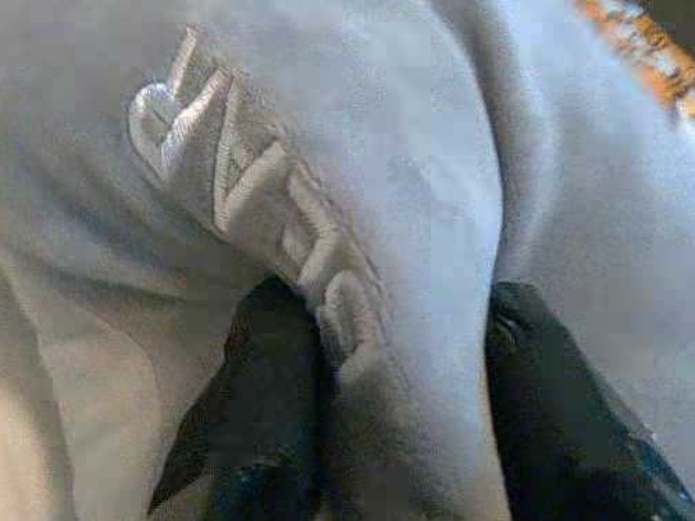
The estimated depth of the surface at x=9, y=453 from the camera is 159 mm.
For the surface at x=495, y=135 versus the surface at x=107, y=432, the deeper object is the surface at x=107, y=432.
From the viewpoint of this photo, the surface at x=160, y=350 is 109 mm away.
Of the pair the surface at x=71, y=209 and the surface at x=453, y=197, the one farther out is the surface at x=71, y=209.
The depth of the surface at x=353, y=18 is 81 mm.
